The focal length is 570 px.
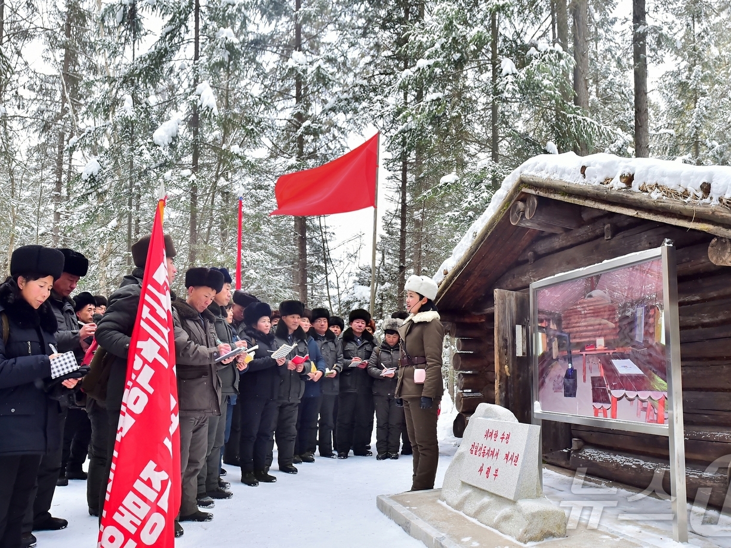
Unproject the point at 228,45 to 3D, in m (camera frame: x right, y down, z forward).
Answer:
(-3.68, -6.18, 15.52)

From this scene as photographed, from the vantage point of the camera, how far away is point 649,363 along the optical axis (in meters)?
4.66

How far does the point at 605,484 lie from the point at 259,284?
16.0 meters

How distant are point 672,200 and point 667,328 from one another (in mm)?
990

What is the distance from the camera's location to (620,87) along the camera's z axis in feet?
62.3

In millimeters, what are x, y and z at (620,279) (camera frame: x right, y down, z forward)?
(2270, 53, 5035)

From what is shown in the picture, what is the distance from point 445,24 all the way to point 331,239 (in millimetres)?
12204

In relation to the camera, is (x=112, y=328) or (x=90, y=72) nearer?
(x=112, y=328)

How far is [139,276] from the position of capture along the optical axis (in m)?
4.93

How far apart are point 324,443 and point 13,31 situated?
14.0m

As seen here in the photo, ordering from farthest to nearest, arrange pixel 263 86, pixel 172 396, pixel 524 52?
pixel 263 86
pixel 524 52
pixel 172 396

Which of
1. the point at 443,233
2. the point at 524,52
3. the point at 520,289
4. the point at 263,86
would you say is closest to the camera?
the point at 520,289

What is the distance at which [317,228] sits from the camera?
23.3m

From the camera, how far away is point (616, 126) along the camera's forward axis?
1770 cm

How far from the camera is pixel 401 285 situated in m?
16.7

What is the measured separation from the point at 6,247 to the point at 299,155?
1098cm

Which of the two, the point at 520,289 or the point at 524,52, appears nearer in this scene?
the point at 520,289

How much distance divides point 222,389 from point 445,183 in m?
8.76

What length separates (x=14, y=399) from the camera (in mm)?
3735

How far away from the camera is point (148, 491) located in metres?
3.40

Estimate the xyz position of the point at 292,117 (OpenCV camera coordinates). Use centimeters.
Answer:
(-226, -486, 1783)

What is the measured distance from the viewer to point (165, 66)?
1659 centimetres
